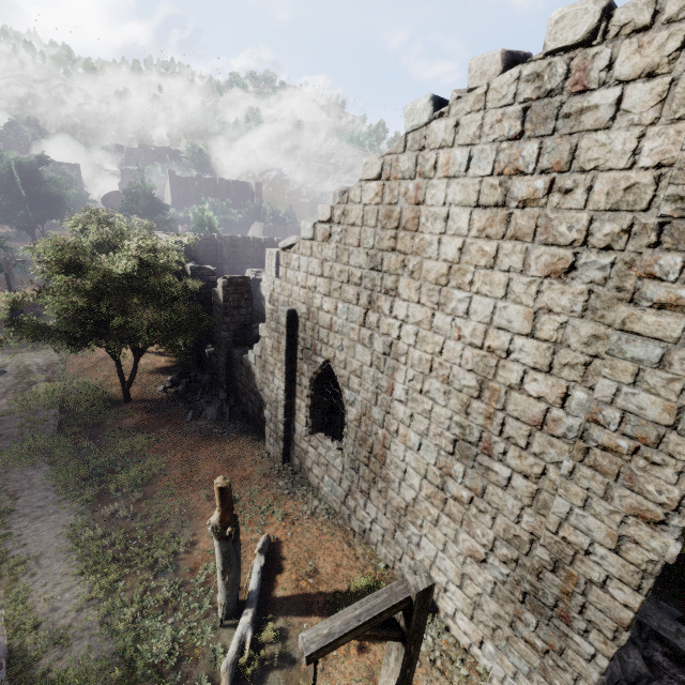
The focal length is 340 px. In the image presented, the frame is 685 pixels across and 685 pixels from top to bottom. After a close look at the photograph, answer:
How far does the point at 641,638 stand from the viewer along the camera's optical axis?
7.67 m

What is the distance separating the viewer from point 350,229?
27.3ft

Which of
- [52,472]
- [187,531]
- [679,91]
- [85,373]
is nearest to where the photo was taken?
[679,91]

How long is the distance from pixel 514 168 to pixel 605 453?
430cm

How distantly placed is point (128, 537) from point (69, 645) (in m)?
2.58

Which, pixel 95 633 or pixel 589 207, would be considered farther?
pixel 95 633

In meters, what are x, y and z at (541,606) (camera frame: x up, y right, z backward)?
(-4.36, 3.28, -5.66)

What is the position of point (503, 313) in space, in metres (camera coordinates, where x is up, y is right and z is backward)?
(0.49, 2.70, -5.74)

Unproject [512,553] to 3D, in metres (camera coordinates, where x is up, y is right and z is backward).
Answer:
(-3.86, 3.10, -6.25)

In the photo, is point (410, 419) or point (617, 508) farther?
point (410, 419)

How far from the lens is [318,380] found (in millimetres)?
10930

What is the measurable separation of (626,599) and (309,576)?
262 inches

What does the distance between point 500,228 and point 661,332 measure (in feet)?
8.52

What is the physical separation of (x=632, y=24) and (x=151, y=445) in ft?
53.0

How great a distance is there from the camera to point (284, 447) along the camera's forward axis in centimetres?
1252

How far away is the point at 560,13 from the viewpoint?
14.4 ft

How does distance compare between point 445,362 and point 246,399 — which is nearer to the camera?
point 445,362

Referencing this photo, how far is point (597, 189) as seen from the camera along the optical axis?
4.46 meters

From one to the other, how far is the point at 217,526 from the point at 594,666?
646 centimetres

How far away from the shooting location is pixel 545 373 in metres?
5.38

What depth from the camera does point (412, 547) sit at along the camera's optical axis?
328 inches

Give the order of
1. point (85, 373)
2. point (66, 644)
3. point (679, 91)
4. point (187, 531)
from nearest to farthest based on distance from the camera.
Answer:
point (679, 91)
point (66, 644)
point (187, 531)
point (85, 373)

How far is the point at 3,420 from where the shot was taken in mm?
14234
